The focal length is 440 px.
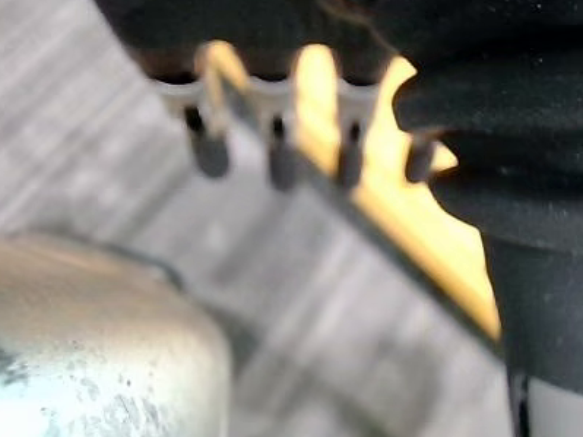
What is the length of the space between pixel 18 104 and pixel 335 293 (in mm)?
438

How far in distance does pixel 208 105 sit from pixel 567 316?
12.1 centimetres

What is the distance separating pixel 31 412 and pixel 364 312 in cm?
55.6

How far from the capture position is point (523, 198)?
0.205ft

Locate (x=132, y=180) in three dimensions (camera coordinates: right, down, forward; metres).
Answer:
(-0.189, -0.043, 0.537)

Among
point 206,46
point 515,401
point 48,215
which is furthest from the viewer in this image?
point 48,215

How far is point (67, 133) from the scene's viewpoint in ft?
1.713

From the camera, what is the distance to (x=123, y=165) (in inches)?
21.13

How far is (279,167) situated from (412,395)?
55.3 cm

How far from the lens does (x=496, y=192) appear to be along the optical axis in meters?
0.067

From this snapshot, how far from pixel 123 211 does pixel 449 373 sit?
52.0cm

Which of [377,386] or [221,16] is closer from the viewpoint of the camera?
[221,16]

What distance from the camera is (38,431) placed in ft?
0.308

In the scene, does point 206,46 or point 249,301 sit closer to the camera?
point 206,46

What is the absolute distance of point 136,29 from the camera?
0.334 ft

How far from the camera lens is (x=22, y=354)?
0.101 metres

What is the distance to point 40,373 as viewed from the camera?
0.331 feet

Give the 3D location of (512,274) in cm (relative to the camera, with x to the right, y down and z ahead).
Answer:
(3.6, 0.9, 7.1)

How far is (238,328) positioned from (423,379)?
0.295 metres

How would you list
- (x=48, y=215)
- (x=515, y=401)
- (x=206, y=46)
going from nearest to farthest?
(x=515, y=401), (x=206, y=46), (x=48, y=215)

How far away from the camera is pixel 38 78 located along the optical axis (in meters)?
0.523

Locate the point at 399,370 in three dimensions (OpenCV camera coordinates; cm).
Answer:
(15.9, 22.3, 62.3)

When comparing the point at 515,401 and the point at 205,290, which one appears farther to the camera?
the point at 205,290
